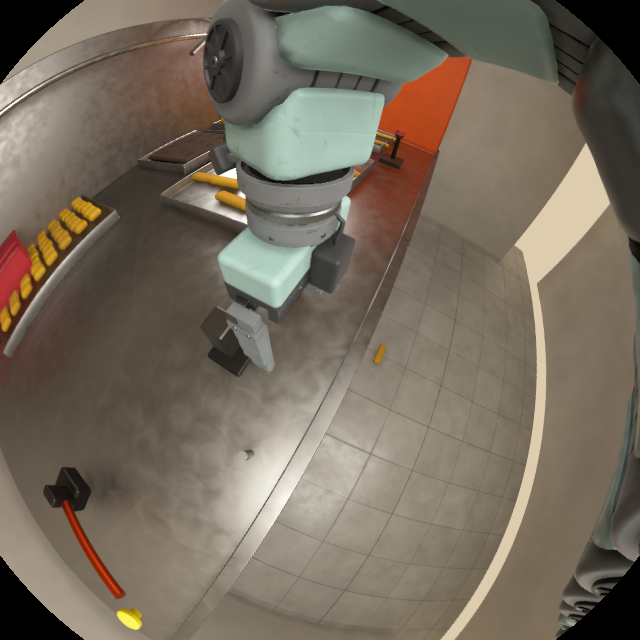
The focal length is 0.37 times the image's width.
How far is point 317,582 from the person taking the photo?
30.26 inches

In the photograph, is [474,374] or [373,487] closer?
[373,487]

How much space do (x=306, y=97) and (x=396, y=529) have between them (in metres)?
1.661

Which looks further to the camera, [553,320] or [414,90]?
[553,320]

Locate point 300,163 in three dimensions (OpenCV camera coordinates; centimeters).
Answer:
(-0.8, -6.6, 8.6)

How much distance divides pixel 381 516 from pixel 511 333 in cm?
191.5

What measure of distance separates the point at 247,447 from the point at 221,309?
297 mm

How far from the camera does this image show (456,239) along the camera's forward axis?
7.536 ft

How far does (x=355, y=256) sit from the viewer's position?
0.750 meters

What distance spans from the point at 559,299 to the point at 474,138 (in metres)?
1.920

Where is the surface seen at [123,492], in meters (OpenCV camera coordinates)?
(-0.477, 0.419, 0.330)

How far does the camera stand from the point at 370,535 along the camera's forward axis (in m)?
0.954

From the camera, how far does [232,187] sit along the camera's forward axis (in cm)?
85.3

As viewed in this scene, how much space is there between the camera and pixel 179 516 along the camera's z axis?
339 mm

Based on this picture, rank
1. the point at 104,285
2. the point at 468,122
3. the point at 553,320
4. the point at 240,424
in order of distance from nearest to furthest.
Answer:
1. the point at 240,424
2. the point at 104,285
3. the point at 468,122
4. the point at 553,320

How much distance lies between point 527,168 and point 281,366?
2.656m

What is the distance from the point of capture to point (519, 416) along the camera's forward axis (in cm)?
136.7

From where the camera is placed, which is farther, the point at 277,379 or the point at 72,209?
the point at 72,209

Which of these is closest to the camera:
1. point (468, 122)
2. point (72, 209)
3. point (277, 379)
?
point (277, 379)

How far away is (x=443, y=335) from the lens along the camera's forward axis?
1.652m

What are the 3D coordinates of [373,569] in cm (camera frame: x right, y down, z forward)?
(31.4, 146.3, 82.8)

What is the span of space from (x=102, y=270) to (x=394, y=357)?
164.8 cm

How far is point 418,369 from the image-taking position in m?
1.498
